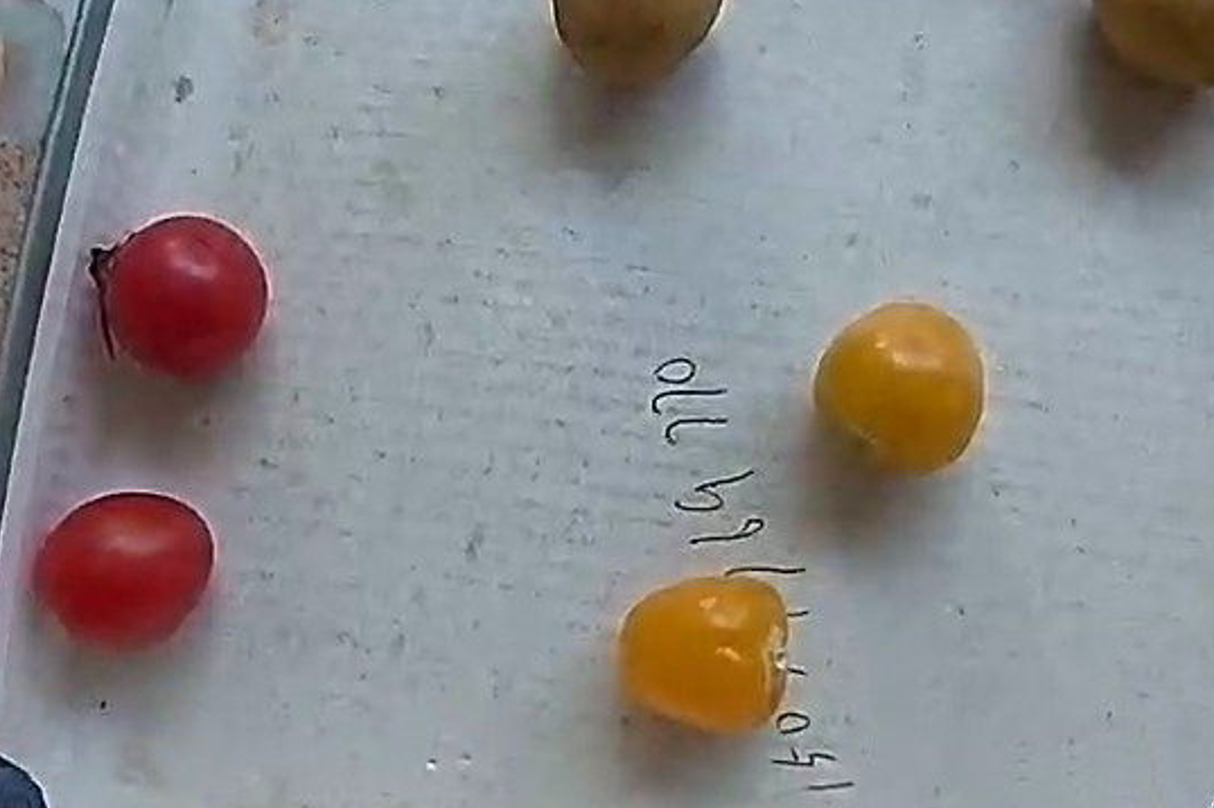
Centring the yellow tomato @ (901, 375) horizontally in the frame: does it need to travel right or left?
Left.
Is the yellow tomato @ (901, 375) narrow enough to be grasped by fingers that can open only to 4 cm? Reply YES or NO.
YES.
